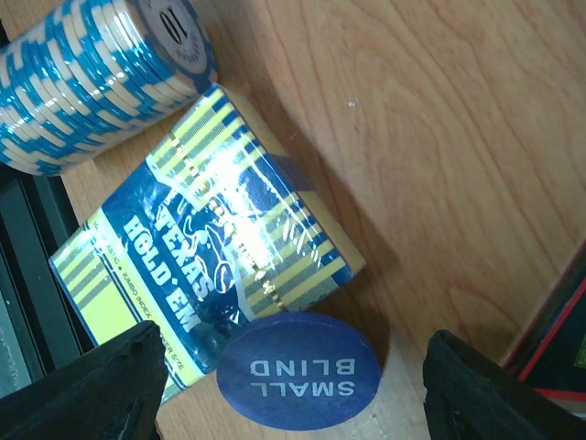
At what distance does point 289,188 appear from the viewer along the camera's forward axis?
3.69 inches

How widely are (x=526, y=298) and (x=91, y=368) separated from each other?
10.3 centimetres

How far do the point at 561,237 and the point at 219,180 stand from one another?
9.0 cm

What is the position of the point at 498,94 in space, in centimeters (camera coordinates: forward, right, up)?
(9.2, 5.3, 3.2)

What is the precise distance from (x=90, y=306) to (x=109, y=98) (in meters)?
0.069

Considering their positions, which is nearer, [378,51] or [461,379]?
[461,379]

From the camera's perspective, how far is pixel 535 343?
9.0cm

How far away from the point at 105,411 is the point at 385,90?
10.3 centimetres

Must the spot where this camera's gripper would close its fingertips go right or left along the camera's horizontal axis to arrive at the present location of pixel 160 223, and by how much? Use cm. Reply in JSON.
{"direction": "left", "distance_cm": 4.1}

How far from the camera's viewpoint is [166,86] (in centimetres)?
9.6

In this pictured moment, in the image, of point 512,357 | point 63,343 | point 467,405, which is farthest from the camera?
point 63,343

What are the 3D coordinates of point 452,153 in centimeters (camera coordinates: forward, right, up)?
(9.7, 4.3, 1.8)

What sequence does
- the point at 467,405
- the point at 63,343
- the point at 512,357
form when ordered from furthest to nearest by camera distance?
the point at 63,343 > the point at 512,357 > the point at 467,405

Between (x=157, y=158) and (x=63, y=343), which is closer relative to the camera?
(x=157, y=158)

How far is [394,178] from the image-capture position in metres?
0.103

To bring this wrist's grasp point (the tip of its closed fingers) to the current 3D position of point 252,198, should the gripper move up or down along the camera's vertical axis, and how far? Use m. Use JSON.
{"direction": "up", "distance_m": 0.038}

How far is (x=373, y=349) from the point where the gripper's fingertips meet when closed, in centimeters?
2.1

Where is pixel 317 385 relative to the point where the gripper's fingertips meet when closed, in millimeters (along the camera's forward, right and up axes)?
(5, 5, -14)

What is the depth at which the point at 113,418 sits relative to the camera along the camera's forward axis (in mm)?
73

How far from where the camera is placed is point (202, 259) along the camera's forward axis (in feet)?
0.336

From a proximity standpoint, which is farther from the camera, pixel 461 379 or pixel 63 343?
pixel 63 343

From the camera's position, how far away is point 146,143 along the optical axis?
0.434 ft

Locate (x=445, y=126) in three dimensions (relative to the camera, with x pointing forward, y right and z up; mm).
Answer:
(97, 42, 25)

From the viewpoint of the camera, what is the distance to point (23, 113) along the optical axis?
10.2 cm

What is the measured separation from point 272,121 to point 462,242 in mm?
67

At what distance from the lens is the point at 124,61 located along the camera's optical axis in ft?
0.295

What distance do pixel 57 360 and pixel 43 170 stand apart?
9.5 centimetres
